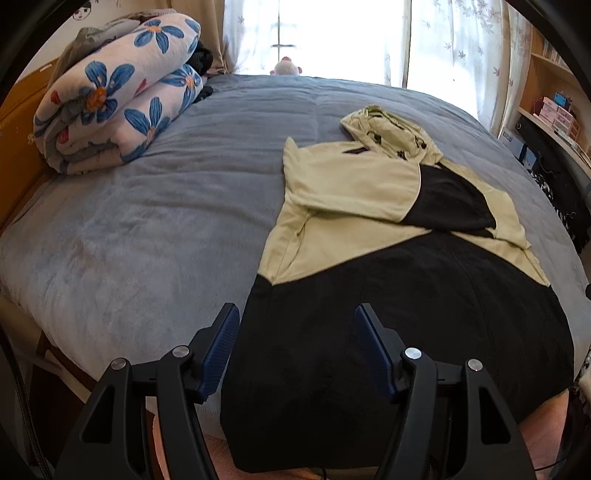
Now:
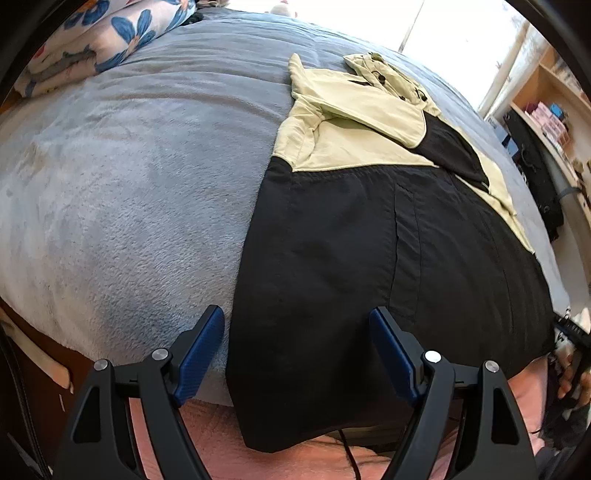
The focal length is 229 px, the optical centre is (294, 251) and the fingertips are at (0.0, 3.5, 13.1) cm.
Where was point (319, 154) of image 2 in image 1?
[298, 260]
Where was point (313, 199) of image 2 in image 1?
[286, 308]
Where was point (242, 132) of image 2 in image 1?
[238, 246]
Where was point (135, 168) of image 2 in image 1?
[163, 285]
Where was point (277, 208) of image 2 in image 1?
[256, 319]
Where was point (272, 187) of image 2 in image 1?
[254, 303]
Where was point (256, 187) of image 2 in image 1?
[245, 302]
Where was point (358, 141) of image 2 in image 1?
[339, 234]
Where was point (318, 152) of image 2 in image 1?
[298, 258]
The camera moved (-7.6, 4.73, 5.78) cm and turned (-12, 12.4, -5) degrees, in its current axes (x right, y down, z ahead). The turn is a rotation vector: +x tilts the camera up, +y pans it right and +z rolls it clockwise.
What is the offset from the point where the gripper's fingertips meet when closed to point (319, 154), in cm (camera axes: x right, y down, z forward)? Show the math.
In image 1: (298, 260)
Lens distortion: small
Without the rotation = (298, 260) rotated by (12, -12.4, 5) degrees = (249, 209)
Parallax in x = 249 - 319 = -70 px
Pixels from centre = 249 - 294 = -45 px
Depth = (focal length * move right - pixels from centre * move ahead) / parallax = (229 * (-7.6) - (-45) * 5.78) / (-70) = (-1740.4 - (-260.1)) / (-70) = -1480.3 / (-70) = 21.1 cm
Right of the camera ≈ 2.5 cm
Down from the camera ≈ -9.7 cm
Offset = (right, down, depth) - fingertips = (2.5, -9.7, 21.1) - (0.0, 3.5, 13.1) = (2.5, -13.2, 8.0) cm
Between the fingers? no
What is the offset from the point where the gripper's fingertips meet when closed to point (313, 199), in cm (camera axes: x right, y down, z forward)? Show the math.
In image 1: (286, 308)
Lens distortion: small
Without the rotation = (286, 308) rotated by (12, -12.4, 5) degrees = (233, 257)
Parallax in x = 233 - 313 = -80 px
Pixels from centre = 233 - 294 = -61 px
Depth = (focal length * move right - pixels from centre * move ahead) / parallax = (229 * (-7.6) - (-61) * 5.78) / (-80) = (-1740.4 - (-352.58)) / (-80) = -1387.82 / (-80) = 17.3 cm
Right of the camera = (x - centre x) * depth / focal length = (313 - 294) * 17.3 / 229 = 1.4 cm
Down from the camera = (y - centre y) * depth / focal length = (199 - 251) * 17.3 / 229 = -3.9 cm
Offset = (right, down, depth) - fingertips = (1.4, -3.9, 17.3) - (0.0, 3.5, 13.1) = (1.4, -7.4, 4.2) cm
Between the fingers? no
